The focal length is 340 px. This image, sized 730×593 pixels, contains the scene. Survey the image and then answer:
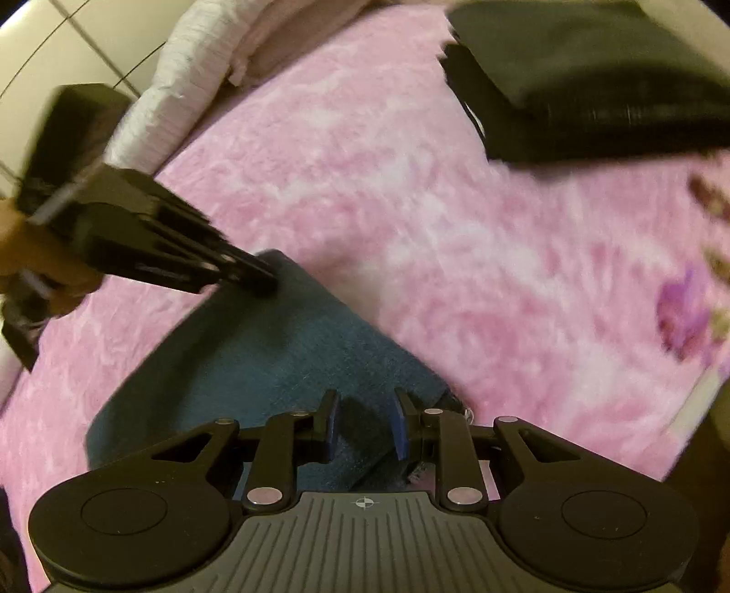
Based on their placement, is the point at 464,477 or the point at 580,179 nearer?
the point at 464,477

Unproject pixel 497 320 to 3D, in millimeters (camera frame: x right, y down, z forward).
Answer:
(85, 4, 193)

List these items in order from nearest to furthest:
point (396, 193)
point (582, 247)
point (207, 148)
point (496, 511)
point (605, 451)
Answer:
point (496, 511), point (605, 451), point (582, 247), point (396, 193), point (207, 148)

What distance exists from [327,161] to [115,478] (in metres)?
0.338

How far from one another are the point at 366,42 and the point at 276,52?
248mm

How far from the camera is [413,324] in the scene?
8.52 inches

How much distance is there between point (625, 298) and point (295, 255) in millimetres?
257

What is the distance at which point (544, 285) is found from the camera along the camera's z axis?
0.616 ft

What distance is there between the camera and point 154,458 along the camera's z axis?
65mm

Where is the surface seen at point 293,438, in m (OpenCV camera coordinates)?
(-0.016, 0.031, 0.081)

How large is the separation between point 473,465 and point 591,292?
166mm

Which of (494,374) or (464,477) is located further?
(494,374)

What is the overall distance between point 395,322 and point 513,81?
20.1 centimetres

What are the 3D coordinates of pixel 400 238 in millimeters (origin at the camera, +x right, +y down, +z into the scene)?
(33, -56, 248)

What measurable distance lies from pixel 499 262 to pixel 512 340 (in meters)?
0.055

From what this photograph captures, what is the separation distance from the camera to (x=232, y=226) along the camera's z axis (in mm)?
354

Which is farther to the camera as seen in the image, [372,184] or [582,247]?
[372,184]

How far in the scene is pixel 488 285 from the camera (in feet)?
0.671

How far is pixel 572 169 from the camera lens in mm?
209

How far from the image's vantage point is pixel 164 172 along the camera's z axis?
57.1 cm

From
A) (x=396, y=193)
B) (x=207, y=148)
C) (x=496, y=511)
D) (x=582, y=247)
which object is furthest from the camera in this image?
(x=207, y=148)

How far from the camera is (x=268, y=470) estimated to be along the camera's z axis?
0.065 metres

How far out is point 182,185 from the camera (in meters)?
0.488
